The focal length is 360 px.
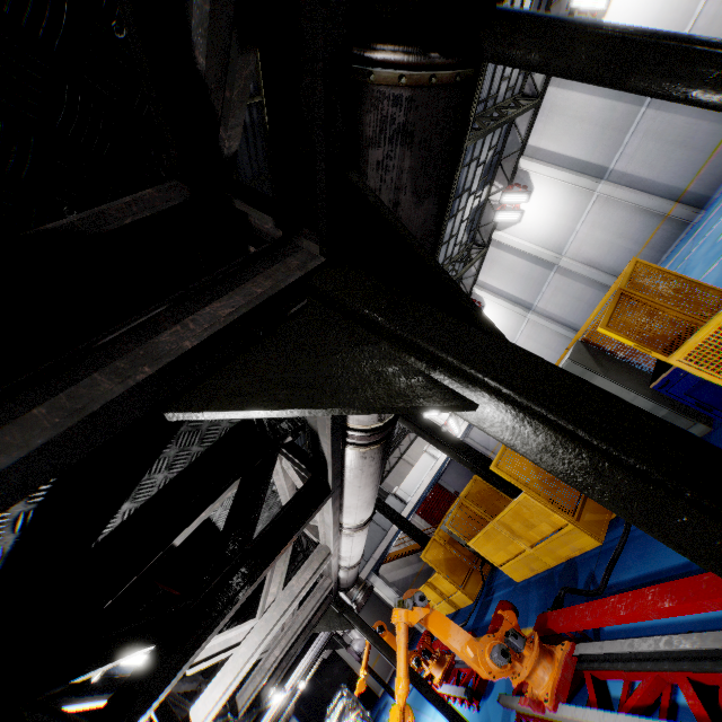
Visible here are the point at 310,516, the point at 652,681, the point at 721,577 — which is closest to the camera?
the point at 721,577

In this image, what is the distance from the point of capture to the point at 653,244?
1689 cm

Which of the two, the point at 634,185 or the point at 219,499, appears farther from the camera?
the point at 634,185

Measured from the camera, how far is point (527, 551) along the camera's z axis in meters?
8.41

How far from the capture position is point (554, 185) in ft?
59.0

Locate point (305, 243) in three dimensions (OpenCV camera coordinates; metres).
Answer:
(-0.19, -0.40, 1.23)

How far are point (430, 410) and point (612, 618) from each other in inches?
189

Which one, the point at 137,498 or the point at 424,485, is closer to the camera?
the point at 137,498

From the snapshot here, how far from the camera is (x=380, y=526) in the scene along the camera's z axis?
70.8 feet

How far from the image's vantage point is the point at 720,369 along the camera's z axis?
4031mm

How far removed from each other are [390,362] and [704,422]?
697 centimetres

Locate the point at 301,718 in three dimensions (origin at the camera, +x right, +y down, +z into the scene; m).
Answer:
(-3.50, 21.08, 21.31)

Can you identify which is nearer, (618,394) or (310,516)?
(310,516)

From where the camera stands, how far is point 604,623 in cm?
414

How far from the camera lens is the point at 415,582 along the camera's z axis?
1193 inches

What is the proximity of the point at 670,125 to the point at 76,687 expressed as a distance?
21.7 m

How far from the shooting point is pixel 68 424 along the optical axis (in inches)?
28.8

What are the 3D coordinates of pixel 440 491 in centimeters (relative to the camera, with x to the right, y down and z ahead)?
(782, 1281, 3550)

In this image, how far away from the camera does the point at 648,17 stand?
1307 centimetres

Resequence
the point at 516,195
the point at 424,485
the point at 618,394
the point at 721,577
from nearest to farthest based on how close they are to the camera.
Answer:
the point at 721,577 < the point at 618,394 < the point at 516,195 < the point at 424,485

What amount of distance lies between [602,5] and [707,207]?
8.81m

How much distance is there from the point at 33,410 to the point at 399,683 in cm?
543

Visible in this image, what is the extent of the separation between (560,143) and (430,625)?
65.5 feet
